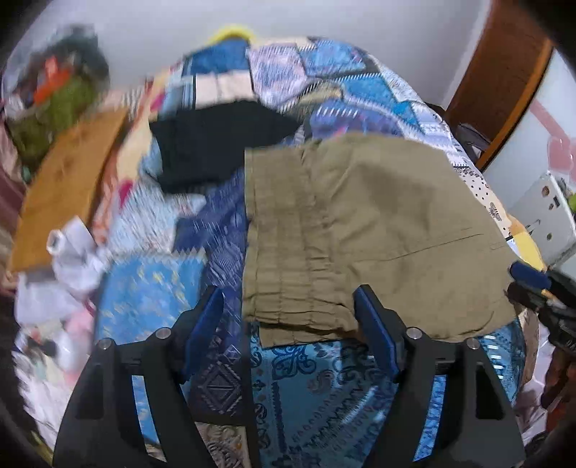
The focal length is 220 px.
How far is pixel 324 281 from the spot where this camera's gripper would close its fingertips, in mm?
22

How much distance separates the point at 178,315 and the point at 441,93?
2729mm

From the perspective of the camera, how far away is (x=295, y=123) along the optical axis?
0.358m

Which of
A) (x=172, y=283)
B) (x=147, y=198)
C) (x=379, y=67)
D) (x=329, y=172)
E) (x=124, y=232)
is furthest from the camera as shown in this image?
(x=379, y=67)

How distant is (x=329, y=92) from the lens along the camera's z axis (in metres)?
0.371

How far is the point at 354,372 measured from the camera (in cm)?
11.1

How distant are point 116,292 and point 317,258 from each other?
10.02 inches

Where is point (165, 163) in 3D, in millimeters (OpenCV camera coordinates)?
(-210, -115, 320)

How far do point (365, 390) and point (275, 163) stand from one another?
0.190 metres

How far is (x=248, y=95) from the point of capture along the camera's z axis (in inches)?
19.31

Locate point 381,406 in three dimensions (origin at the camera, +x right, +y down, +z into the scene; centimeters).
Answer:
(5.5, 10.5, 9.4)

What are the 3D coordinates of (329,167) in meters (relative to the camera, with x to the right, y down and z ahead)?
(0.035, -0.056, 0.184)

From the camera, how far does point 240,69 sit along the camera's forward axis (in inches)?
19.46

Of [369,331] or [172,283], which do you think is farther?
[172,283]

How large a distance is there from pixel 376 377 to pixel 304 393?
45 millimetres

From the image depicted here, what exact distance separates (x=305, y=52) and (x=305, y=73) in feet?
0.322

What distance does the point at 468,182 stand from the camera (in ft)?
1.172

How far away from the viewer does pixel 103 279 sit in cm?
21.9

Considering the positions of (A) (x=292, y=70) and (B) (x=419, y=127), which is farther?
(A) (x=292, y=70)

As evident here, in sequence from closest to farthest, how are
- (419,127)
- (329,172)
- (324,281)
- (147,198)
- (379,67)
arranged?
(324,281), (329,172), (147,198), (419,127), (379,67)

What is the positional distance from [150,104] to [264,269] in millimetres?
608

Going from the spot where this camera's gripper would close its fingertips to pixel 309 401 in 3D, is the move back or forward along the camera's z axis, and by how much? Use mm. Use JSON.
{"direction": "back", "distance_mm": 28}

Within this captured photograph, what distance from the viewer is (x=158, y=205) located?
0.296m

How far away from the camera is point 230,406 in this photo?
10.3cm

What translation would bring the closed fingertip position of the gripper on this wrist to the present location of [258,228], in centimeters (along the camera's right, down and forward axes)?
(-2.1, -3.7, 2.4)

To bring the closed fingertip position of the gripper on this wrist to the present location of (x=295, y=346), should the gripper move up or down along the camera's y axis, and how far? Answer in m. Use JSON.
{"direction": "down", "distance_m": 0.038}

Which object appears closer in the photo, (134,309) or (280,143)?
(134,309)
